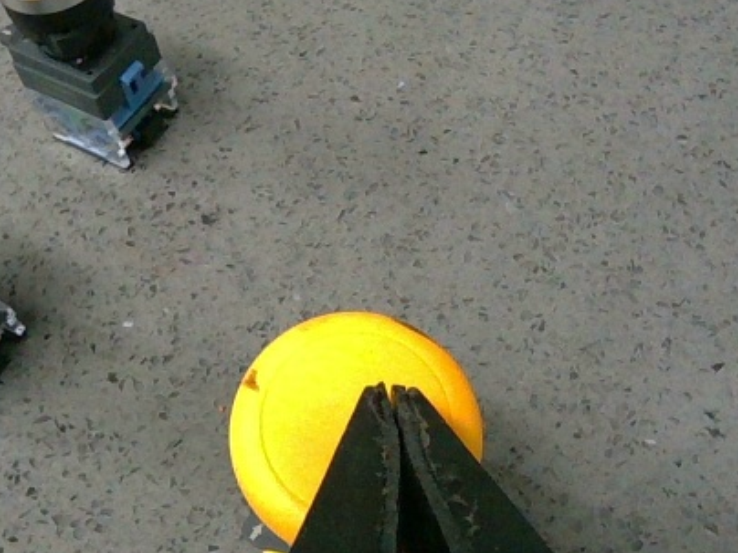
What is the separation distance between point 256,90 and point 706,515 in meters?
0.177

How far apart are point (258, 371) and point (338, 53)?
0.164 m

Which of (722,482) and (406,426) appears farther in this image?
(722,482)

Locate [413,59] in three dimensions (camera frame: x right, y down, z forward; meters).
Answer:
(0.015, -0.074, 0.247)

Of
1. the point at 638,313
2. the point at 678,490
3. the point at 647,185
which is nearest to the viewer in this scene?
the point at 678,490

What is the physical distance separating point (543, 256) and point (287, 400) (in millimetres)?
123

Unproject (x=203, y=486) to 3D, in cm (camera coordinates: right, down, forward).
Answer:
(-4.1, 5.2, 17.9)

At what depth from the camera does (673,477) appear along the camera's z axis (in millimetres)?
184

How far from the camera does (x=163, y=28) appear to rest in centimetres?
25.3

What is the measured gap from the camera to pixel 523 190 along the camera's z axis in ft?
0.731

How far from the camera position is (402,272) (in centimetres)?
20.9

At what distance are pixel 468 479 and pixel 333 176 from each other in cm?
15.4

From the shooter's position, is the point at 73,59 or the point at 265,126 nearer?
the point at 73,59

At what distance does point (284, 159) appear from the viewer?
8.91 inches

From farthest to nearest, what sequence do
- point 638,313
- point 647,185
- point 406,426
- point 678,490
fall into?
point 647,185 > point 638,313 > point 678,490 > point 406,426

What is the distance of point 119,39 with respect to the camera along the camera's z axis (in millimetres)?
197

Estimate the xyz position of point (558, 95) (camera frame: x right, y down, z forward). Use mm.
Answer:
(61, -59, 241)

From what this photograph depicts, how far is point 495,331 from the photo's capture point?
20.1 cm

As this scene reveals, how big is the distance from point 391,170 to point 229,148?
2.05 inches

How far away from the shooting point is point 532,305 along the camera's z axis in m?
0.205

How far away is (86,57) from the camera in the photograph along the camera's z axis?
0.192 m

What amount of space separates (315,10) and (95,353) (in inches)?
5.70
